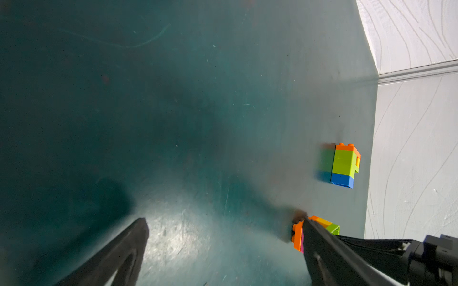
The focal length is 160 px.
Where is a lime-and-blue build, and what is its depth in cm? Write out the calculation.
Pixel: (347, 157)
Edge pixels: (342, 186), (349, 144)
Apparent size = sqrt((349 - 342)^2 + (186 - 144)^2) = 43 px
Actual size ≈ 7.9 cm
Depth = focal length * actual size / apparent size = 160 * 7.9 / 43 = 29.4 cm
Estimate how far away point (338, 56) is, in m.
0.329
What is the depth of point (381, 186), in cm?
57.7
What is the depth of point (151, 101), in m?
0.106
